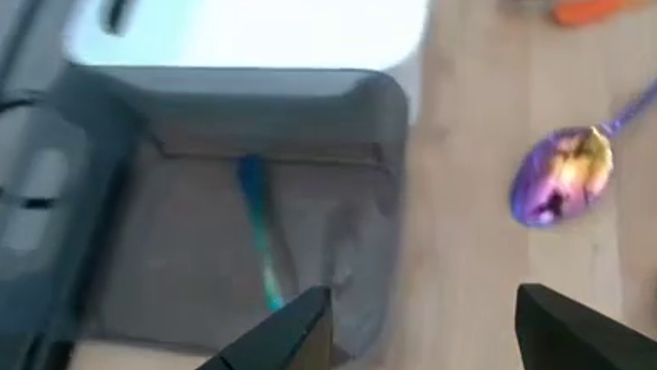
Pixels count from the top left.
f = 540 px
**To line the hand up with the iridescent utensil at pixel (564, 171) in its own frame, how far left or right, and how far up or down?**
Go 9.6cm right and 2.7cm down.

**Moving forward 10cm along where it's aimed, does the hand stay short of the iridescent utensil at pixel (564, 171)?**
yes

